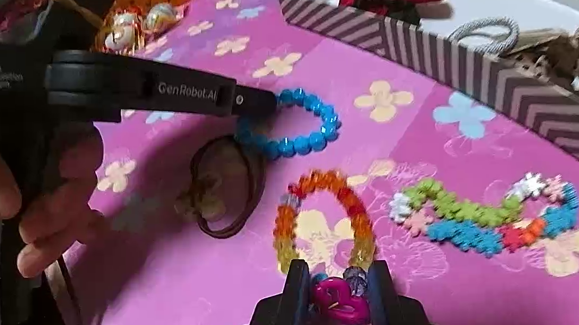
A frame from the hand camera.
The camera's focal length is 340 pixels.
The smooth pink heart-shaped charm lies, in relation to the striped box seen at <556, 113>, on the left side of it in the image.
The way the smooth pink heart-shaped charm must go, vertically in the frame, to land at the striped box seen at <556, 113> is up.
